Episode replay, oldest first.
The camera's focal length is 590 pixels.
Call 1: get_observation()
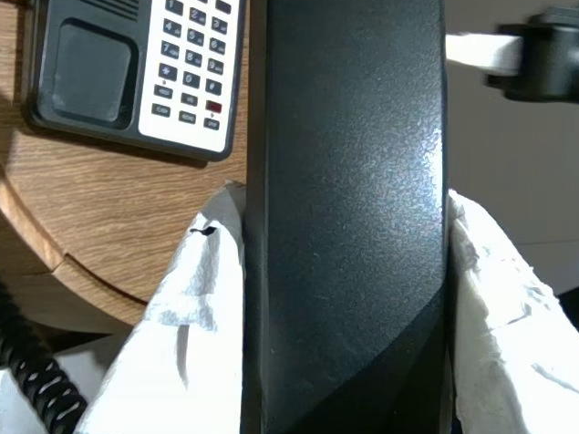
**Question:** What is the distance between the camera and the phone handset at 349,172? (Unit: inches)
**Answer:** 3.7

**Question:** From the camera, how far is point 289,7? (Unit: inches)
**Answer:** 3.8

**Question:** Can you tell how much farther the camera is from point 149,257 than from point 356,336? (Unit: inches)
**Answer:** 13.0

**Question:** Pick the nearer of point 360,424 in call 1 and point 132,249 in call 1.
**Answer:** point 360,424 in call 1

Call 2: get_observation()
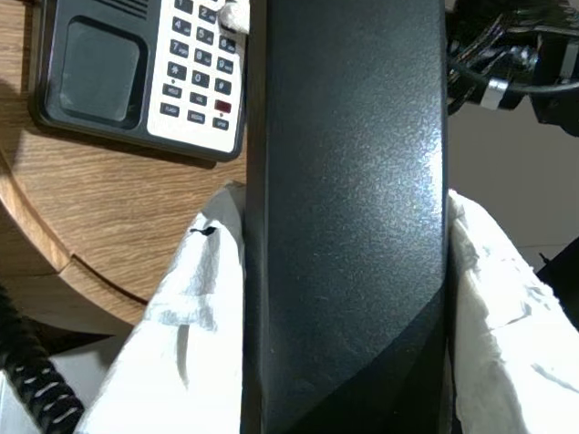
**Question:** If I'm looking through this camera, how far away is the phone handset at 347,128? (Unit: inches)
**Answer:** 3.8

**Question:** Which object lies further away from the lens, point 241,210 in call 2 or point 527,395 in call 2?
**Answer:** point 241,210 in call 2

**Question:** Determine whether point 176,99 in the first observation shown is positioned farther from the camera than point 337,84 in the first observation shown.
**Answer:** yes

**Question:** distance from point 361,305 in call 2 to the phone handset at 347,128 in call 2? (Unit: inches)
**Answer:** 1.1

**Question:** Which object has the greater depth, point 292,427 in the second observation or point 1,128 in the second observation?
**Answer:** point 1,128 in the second observation

